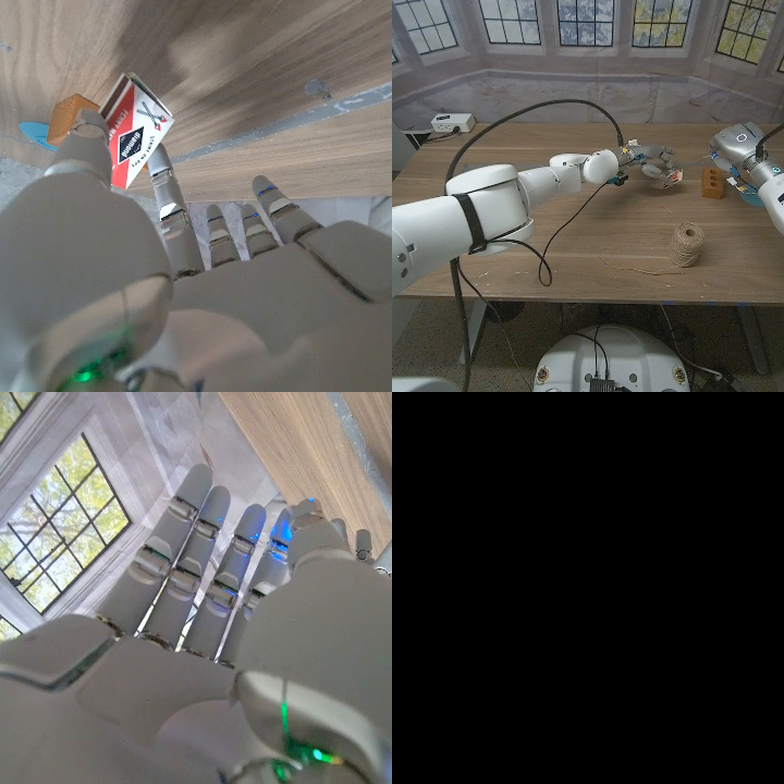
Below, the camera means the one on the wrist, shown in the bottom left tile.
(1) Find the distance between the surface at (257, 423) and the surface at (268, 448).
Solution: 4.2 centimeters
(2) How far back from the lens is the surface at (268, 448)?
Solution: 43.2 centimeters
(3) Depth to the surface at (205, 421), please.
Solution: 46.3 centimeters
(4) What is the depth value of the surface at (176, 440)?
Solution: 46.4 centimeters
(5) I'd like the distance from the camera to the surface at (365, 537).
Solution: 25.9 centimeters
